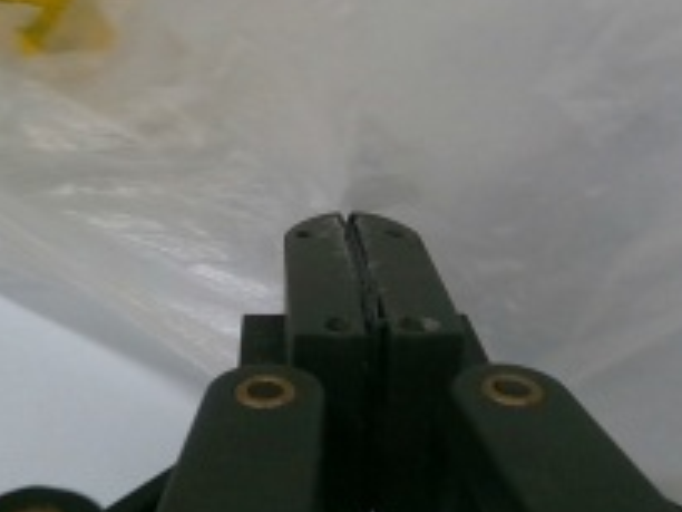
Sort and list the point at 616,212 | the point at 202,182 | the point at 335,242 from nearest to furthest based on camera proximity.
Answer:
the point at 335,242, the point at 616,212, the point at 202,182

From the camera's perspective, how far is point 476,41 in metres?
0.149

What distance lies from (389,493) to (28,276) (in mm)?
111

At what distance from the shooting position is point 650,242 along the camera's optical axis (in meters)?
0.130

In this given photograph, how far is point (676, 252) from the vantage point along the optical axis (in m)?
0.128

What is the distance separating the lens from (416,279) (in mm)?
91

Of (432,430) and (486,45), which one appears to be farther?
(486,45)

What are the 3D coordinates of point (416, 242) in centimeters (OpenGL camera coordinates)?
(1.1, 0.2, -10.5)

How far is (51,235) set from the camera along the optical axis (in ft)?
0.520

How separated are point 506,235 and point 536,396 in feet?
0.205

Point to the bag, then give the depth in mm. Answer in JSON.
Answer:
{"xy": [636, 71], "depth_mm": 138}

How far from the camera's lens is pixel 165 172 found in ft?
0.522

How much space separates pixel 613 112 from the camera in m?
0.138

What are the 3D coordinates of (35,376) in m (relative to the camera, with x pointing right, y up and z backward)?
(-0.065, -0.025, -0.150)

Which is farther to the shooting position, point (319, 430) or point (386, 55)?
point (386, 55)

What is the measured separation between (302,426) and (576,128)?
96 mm

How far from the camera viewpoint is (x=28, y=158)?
16.7 cm
